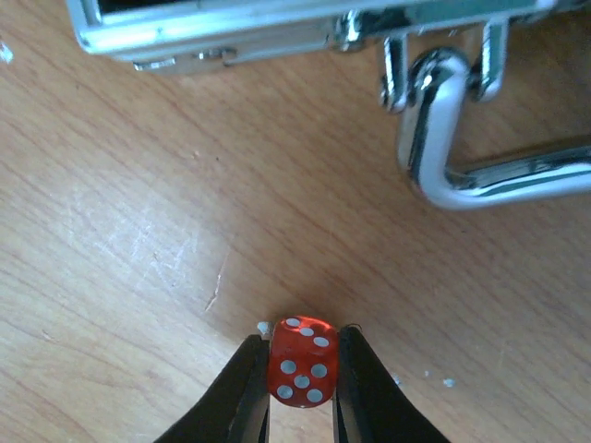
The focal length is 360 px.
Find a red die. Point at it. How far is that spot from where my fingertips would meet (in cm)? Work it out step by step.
Where the fingertips would meet: pixel (299, 349), depth ≈ 9.5 cm
Red die: pixel (302, 371), depth ≈ 8.0 cm
Forward = object depth − fingertip depth = 8.0 − 9.5 = -1.5 cm
Right of the fingertips ≈ 0.0 cm
Down from the fingertips ≈ -0.1 cm
Total distance = √(forward² + right² + down²) = √((-1.5)² + 0.0² + (-0.1)²) = 1.5 cm
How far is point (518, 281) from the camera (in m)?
0.095
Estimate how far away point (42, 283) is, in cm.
10.0
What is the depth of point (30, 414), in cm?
11.1
